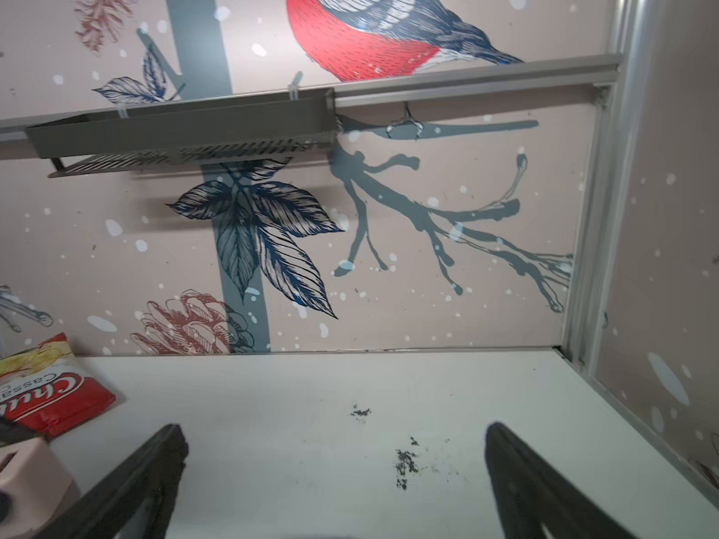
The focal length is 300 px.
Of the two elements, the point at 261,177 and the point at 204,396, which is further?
the point at 261,177

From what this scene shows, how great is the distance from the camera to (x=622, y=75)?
440 millimetres

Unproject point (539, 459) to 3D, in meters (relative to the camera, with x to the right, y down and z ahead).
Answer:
(0.044, 0.044, 0.081)

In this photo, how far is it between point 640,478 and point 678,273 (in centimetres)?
22.6

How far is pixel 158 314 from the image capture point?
0.600m

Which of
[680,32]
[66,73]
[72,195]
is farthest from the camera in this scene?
[72,195]

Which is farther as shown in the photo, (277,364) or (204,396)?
(277,364)

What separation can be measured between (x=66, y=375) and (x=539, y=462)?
0.646 m

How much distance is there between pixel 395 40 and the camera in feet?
1.537

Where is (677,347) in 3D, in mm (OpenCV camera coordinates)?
(388, 89, 409)

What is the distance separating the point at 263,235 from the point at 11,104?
49.6 cm

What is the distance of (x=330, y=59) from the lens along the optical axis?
477 mm

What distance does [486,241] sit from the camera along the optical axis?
0.552 meters

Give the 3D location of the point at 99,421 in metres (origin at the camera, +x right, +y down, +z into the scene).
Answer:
(-0.383, 0.210, 0.415)

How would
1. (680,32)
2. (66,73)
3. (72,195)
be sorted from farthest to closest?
(72,195) → (66,73) → (680,32)

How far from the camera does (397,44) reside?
470 mm

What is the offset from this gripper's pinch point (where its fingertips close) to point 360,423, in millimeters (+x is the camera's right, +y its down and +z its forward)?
(9, 145, 318)

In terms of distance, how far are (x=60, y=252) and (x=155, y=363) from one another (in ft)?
0.976

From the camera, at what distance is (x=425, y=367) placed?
1.713ft

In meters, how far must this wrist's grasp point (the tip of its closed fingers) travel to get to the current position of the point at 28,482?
0.165

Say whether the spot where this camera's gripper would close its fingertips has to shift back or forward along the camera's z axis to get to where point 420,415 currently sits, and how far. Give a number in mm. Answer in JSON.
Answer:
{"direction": "forward", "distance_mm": 330}

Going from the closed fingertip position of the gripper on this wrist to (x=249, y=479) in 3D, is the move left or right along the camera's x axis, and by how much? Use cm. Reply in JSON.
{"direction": "left", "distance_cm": 11.7}

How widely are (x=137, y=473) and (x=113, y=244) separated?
666 mm

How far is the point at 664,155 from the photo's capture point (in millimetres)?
410

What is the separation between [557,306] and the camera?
57.9 cm

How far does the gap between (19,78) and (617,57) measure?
94.1 cm

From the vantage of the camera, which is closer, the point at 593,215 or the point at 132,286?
the point at 593,215
